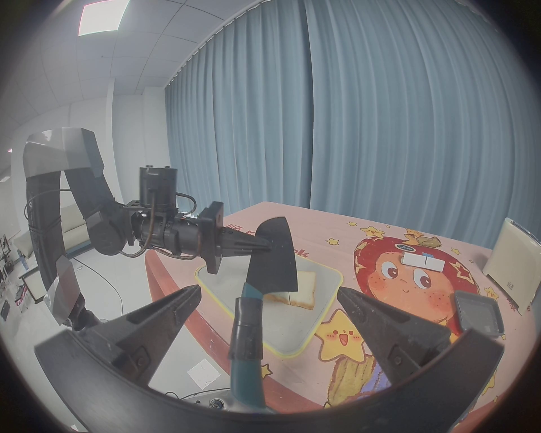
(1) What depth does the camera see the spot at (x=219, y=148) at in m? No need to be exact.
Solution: 1.60
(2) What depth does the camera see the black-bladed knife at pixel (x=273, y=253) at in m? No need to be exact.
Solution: 0.21
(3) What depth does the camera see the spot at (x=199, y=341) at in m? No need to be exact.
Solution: 0.15
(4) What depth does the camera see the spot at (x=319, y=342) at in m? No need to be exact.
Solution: 0.15
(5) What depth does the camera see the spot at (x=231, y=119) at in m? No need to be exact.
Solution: 1.36
